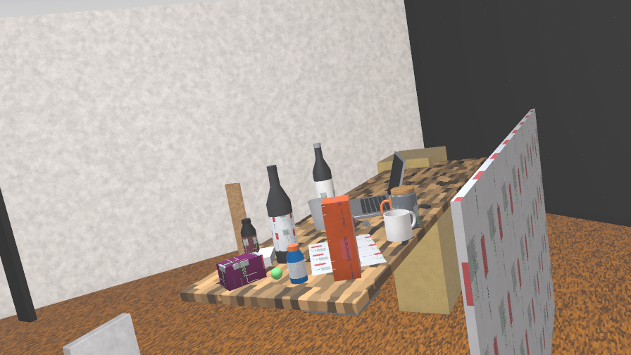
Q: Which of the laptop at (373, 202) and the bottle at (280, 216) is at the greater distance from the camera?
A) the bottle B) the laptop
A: B
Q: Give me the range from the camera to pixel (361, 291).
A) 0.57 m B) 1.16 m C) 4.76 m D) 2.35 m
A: B
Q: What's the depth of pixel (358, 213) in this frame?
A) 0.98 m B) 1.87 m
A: B
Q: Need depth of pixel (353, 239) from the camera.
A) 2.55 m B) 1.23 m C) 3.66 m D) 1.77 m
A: B
